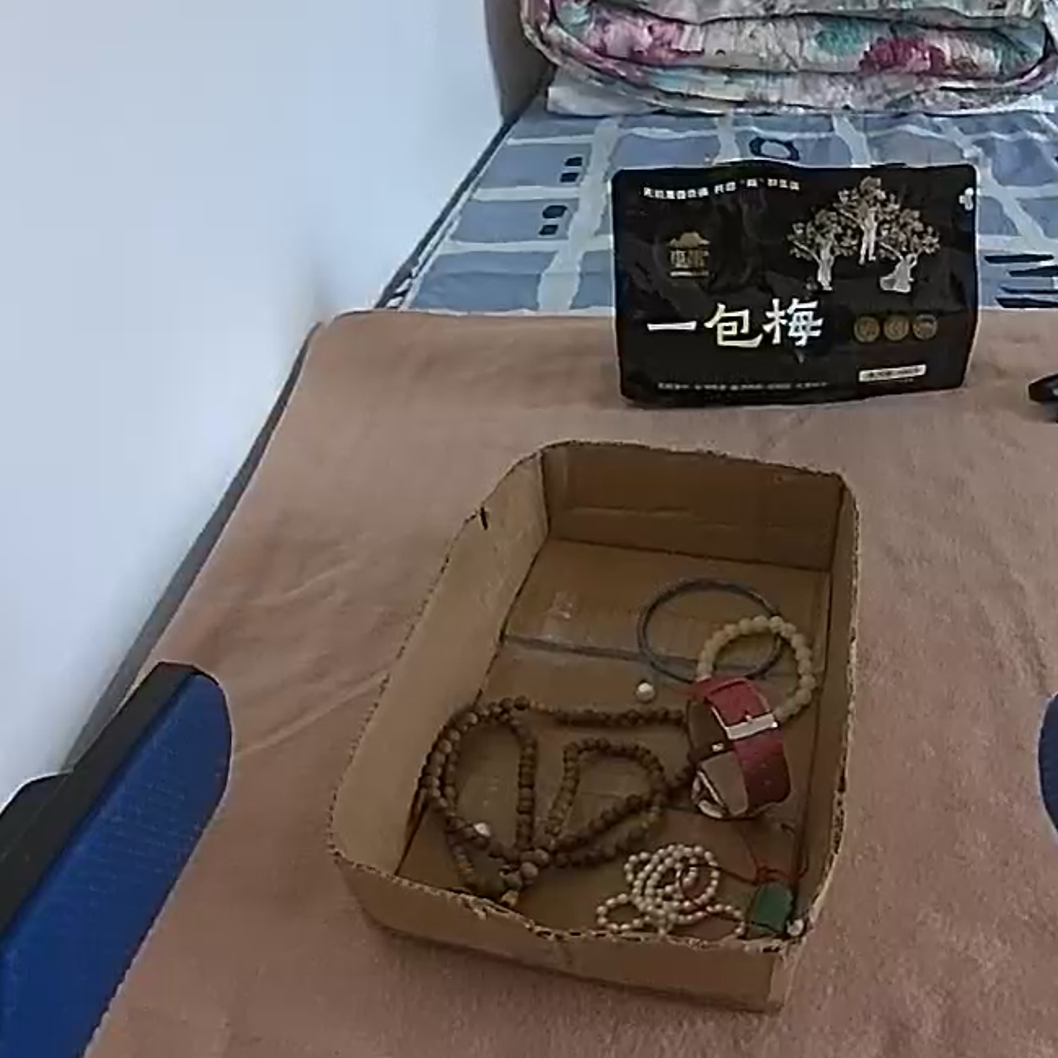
(1) For someone being photographed and looking back at this camera, is the black pouch on their left or right?
(1) right (2) left
Solution: 2
(2) The black pouch would vanish from the frame earliest under a pan in which direction, left or right?
(1) right (2) left
Solution: 2
